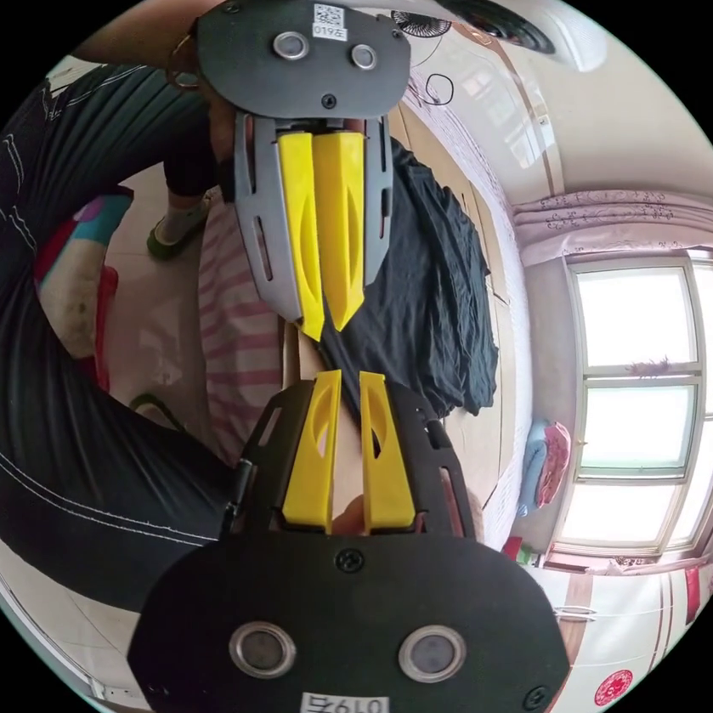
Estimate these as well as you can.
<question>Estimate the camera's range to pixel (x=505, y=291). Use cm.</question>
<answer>roughly 113.7 cm</answer>
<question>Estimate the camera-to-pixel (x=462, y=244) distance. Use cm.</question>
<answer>roughly 66.9 cm</answer>
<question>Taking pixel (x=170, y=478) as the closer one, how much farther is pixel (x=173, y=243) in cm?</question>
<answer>roughly 51.2 cm</answer>
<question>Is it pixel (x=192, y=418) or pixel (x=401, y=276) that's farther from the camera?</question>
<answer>pixel (x=192, y=418)</answer>
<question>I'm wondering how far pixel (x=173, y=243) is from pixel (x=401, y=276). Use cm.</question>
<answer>roughly 86.5 cm</answer>
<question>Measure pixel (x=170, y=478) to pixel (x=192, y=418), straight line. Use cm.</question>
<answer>roughly 75.6 cm</answer>
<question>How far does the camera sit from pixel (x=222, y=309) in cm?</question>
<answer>roughly 32.1 cm</answer>
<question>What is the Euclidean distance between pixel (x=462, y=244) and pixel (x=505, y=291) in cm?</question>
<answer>roughly 66.2 cm</answer>
